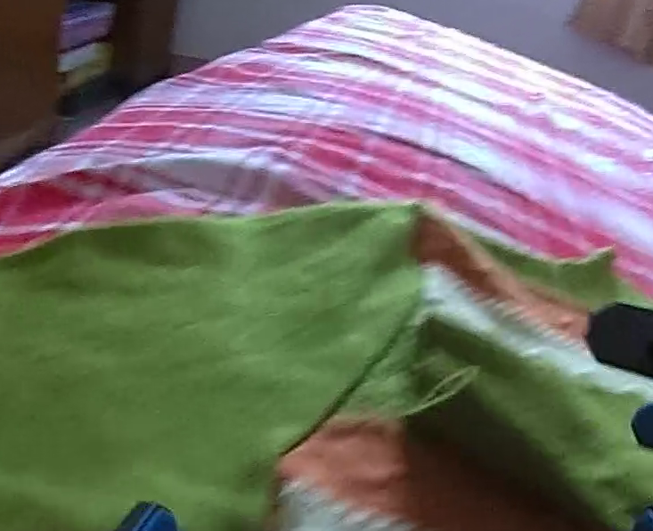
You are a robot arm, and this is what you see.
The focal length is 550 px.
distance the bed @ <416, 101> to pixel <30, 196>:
14.6 inches.
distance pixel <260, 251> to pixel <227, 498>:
4.5 inches.
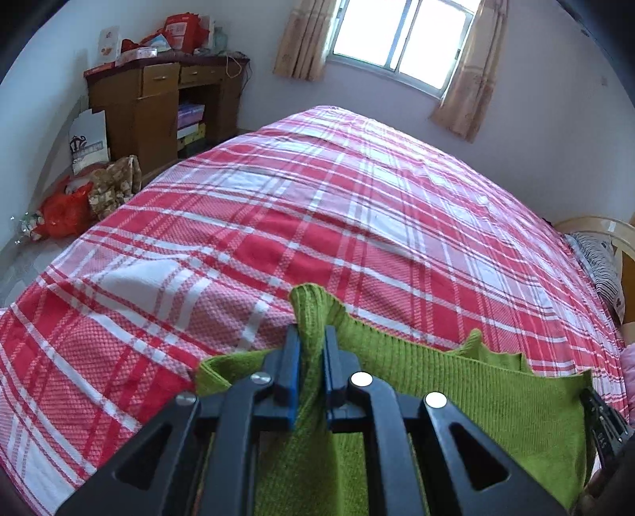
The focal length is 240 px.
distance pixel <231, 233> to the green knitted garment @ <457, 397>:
7.8 inches.
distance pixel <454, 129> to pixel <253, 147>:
68.2 inches.
